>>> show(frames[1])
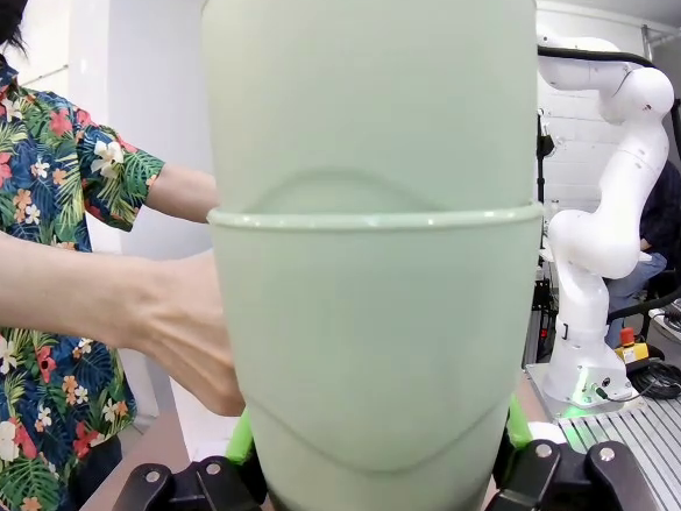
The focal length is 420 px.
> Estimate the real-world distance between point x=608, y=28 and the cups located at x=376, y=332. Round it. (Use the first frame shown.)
478 centimetres
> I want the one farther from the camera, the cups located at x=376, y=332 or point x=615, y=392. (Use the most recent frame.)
Point x=615, y=392
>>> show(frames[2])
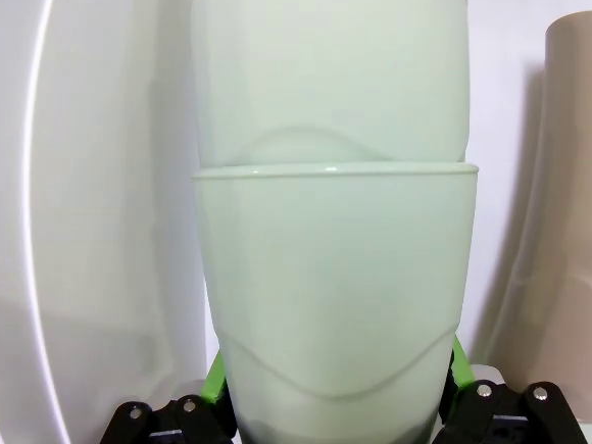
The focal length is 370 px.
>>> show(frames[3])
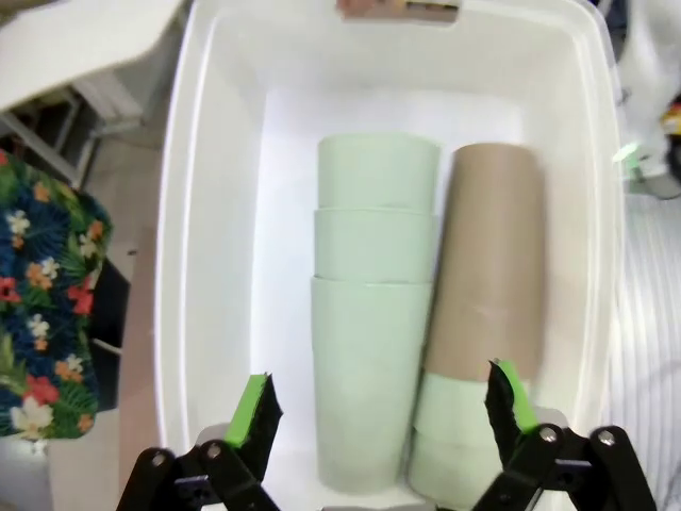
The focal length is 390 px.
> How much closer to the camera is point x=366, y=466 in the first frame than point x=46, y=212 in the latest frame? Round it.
33 centimetres
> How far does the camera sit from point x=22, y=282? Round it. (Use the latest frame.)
37 centimetres
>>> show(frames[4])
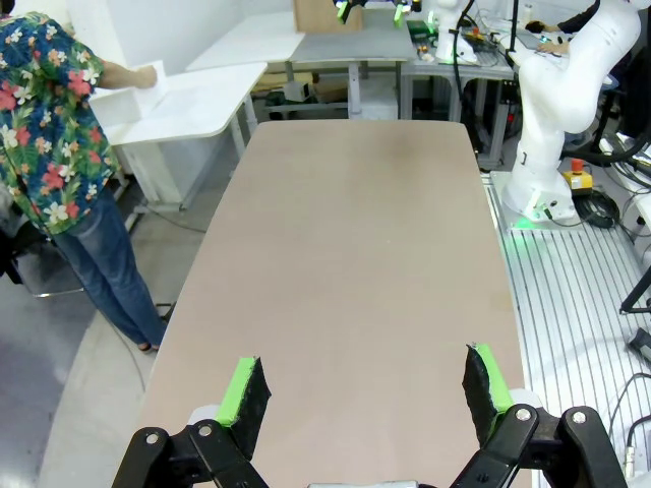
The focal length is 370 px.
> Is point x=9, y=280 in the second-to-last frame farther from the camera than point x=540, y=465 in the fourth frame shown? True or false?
True
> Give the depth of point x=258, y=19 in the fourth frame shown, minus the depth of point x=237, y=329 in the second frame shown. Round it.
253 centimetres
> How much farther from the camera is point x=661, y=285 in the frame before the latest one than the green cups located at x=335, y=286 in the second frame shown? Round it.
47 centimetres
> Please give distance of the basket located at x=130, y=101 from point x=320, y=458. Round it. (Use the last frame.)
137 centimetres
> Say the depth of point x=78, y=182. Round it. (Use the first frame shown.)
59 centimetres
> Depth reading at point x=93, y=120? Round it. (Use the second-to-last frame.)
189 centimetres
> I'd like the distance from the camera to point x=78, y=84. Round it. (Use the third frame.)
152 centimetres
